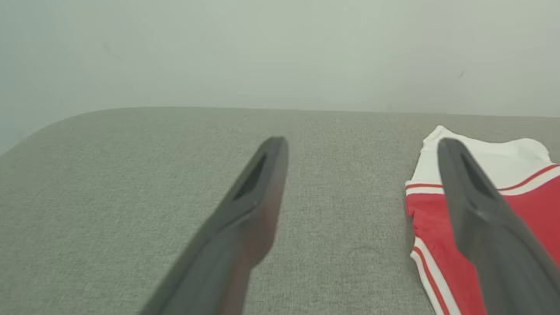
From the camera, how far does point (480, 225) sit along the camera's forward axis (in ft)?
0.253

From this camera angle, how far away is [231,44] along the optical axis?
0.617 metres

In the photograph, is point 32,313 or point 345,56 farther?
point 345,56

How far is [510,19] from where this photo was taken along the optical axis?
54.1 centimetres

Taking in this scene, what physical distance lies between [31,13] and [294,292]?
63.2 centimetres

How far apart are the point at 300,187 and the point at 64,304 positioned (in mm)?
174

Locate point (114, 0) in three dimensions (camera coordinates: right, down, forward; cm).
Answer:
(-25.4, -24.3, 60.0)

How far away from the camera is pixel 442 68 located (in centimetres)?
59.8

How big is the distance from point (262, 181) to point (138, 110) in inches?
18.09

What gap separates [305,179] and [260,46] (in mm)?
345

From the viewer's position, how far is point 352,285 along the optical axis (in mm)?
247

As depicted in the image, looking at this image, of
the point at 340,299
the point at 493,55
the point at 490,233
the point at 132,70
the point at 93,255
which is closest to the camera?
the point at 490,233

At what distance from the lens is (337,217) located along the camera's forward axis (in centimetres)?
29.6

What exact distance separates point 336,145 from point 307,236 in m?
0.131

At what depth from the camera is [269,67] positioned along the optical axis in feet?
2.067

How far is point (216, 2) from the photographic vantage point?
58.5 cm

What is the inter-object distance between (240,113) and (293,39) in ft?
0.645

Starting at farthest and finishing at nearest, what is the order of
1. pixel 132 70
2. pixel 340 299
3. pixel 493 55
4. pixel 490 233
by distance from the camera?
pixel 132 70
pixel 493 55
pixel 340 299
pixel 490 233

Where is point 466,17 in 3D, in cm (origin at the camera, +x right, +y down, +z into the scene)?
(30.1, -22.6, 54.9)

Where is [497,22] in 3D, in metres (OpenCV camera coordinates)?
(0.355, -0.221, 0.546)

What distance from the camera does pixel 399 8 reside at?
0.554 metres

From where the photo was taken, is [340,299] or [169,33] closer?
[340,299]
